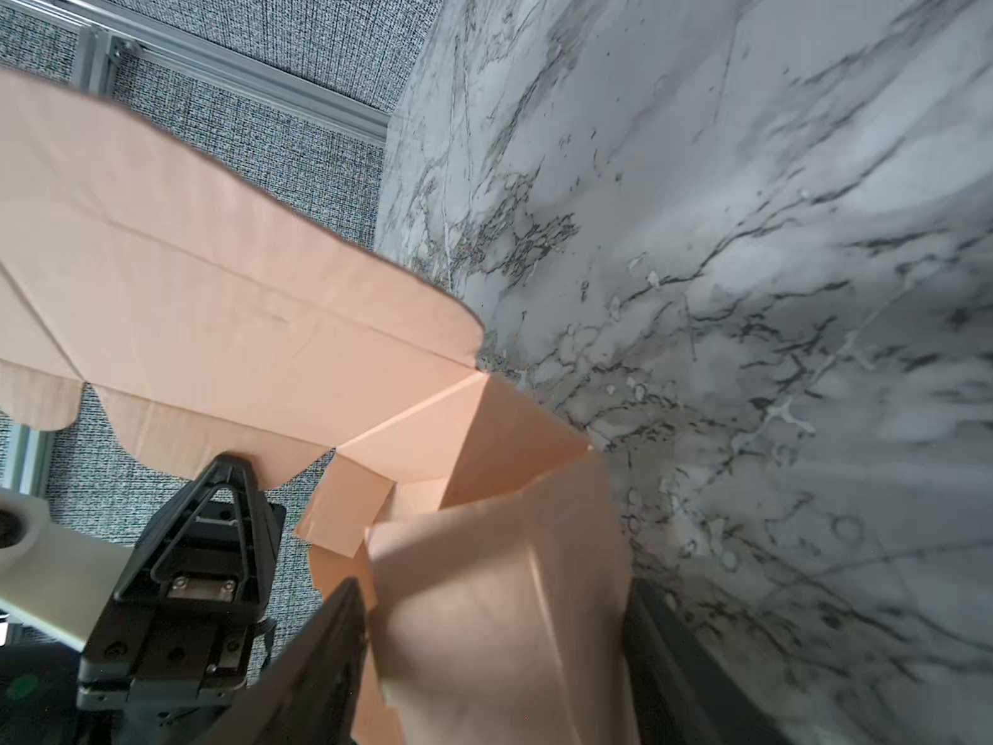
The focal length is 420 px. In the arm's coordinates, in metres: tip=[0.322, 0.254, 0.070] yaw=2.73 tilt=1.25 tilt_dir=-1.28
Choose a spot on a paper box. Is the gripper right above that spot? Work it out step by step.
Paper box: pixel (104, 263)
Spot straight below the gripper: (500, 608)
Gap right in the picture ≈ -0.025 m
Gap up in the picture ≈ 0.070 m
Picture right, in the arm's axes = (cos(yaw), sin(yaw)) = (cos(2.73), sin(2.73)) = (-0.916, 0.400)
Picture up, in the arm's axes = (-sin(yaw), cos(yaw)) = (-0.400, -0.916)
Move = gap right * picture right + gap up * picture up = -0.025 * (-0.916, 0.400) + 0.070 * (-0.400, -0.916) = (-0.005, -0.074) m
New position = tip + move = (0.322, 0.254) + (-0.005, -0.074) = (0.317, 0.180) m
Distance to move = sqrt((-0.005)^2 + (-0.074)^2) = 0.074 m
Lined up (within 0.02 m)? 0.074 >= 0.02, so no
